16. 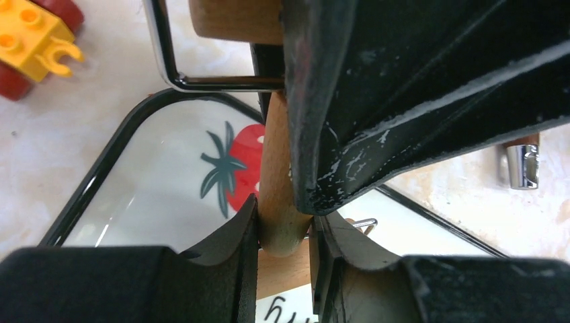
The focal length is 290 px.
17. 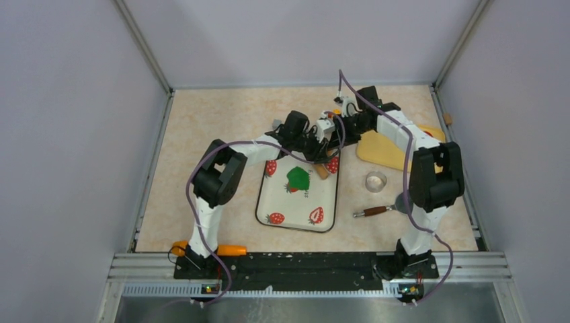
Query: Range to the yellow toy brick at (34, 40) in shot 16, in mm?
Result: 141 mm
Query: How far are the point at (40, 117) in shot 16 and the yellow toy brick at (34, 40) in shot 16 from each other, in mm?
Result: 43 mm
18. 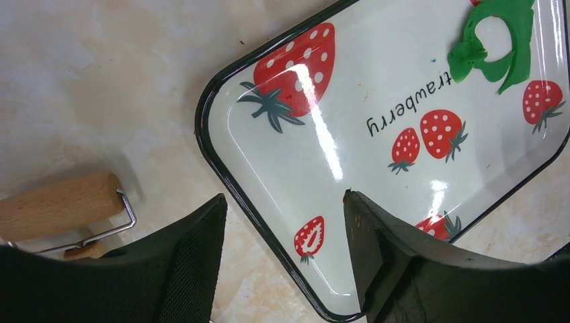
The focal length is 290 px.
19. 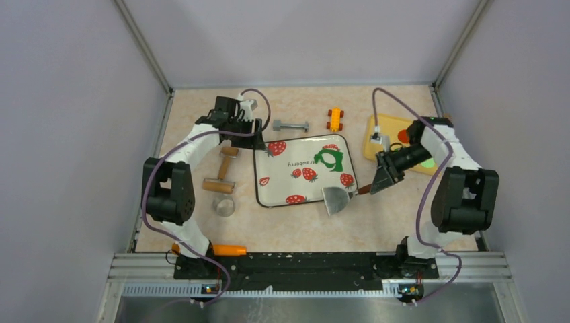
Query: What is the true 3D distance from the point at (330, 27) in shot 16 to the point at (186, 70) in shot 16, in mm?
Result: 165 mm
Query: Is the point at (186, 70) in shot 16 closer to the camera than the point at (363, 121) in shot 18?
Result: yes
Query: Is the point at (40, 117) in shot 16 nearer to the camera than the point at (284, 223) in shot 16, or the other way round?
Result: the point at (284, 223) in shot 16
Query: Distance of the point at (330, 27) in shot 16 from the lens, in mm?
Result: 43 mm
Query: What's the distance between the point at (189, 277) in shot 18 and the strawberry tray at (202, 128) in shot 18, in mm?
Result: 121 mm
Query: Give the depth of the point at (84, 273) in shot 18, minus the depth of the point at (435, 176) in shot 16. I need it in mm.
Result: -187 mm
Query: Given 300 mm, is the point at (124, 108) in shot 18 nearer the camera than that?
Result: yes
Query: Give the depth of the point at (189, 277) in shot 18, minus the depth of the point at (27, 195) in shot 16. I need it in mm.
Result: -67 mm
